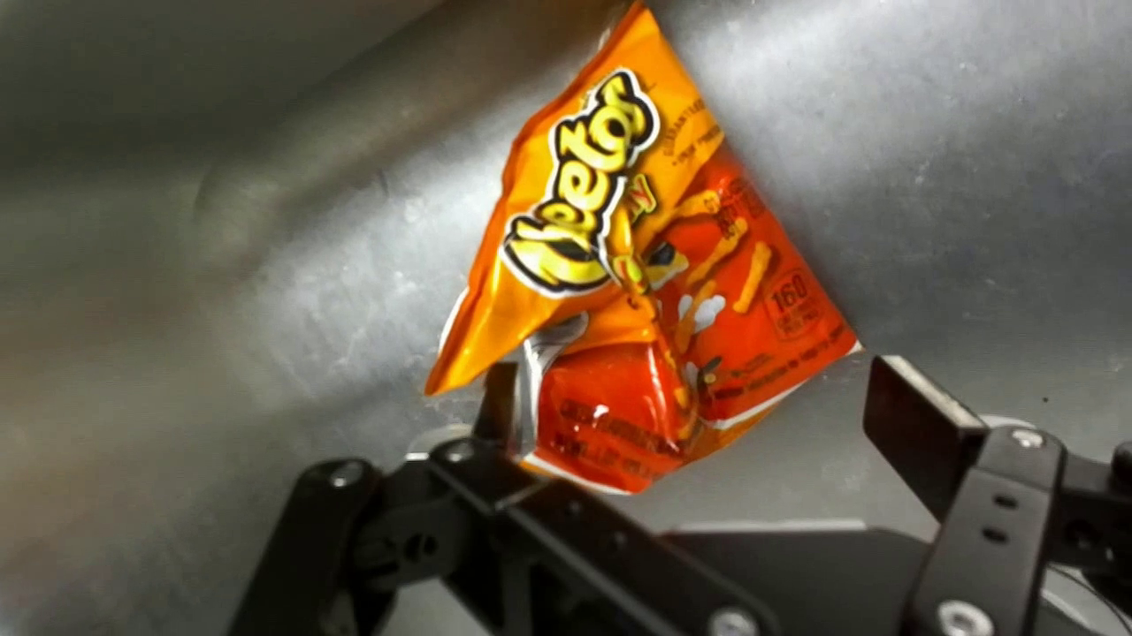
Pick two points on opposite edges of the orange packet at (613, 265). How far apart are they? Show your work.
Actual size ~ 10.1 cm
Endpoints: (426, 384), (748, 181)
Size in the image = sqrt((748 - 426)**2 + (384 - 181)**2) = 381 px
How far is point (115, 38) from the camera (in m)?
0.12
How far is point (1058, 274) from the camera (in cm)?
18.6
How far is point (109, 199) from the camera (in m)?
0.18
